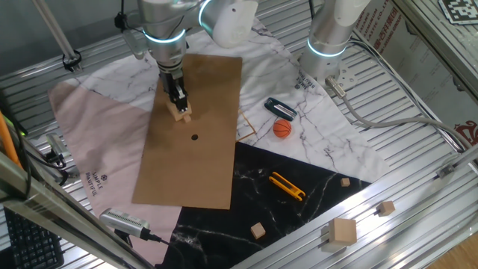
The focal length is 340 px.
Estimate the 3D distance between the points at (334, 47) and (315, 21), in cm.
9.9
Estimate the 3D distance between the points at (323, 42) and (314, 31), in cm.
4.0
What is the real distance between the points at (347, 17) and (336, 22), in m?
0.033
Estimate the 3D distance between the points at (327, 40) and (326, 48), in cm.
3.4
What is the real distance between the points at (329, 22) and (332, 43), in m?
0.080
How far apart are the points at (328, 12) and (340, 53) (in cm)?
17.2
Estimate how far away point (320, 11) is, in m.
0.991
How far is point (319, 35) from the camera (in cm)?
103.1
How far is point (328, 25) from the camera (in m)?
0.983
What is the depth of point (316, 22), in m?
1.020
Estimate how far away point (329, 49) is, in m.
1.056
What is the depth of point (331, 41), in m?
1.026
